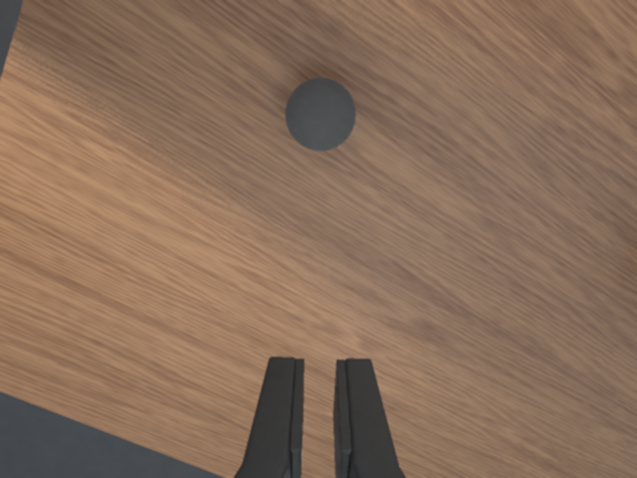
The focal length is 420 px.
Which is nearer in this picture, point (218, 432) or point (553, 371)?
point (553, 371)

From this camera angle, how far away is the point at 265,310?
0.461 m

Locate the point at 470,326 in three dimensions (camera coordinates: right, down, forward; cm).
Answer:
(17.1, 9.8, 47.1)

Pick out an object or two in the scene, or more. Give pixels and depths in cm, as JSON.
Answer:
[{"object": "ball", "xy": [320, 114], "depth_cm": 30.8}]

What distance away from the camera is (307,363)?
498mm

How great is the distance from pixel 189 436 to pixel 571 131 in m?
0.568

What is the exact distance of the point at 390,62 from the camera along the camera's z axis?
34.3 centimetres

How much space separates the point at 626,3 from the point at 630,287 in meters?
0.281

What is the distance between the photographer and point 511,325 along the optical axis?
0.470 metres

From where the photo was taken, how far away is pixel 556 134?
1.216 ft

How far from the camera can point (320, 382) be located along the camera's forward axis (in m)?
0.512

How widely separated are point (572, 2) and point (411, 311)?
0.311 metres

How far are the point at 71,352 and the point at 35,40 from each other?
13.23 inches

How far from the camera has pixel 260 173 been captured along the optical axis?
0.388 m

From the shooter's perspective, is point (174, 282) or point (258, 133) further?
point (174, 282)

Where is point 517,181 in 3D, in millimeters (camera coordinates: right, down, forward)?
(186, -54, 391)

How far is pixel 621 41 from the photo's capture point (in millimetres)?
336

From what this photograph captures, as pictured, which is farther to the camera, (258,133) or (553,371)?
(553,371)
